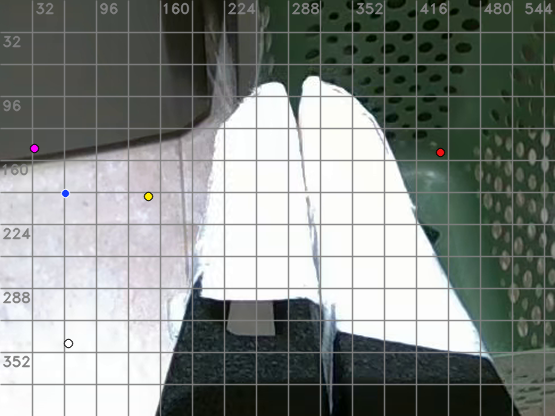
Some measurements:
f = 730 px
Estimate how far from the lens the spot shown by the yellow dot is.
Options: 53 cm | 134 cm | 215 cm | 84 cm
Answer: 84 cm
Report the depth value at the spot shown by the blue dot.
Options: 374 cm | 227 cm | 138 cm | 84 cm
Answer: 84 cm
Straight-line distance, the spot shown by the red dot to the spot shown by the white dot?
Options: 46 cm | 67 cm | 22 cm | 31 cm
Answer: 46 cm
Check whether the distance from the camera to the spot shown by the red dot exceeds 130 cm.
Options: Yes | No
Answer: No
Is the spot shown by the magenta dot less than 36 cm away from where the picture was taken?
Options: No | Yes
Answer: No
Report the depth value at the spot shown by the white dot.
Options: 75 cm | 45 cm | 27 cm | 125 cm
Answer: 75 cm
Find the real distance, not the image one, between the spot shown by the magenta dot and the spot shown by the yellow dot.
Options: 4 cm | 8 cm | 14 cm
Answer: 14 cm
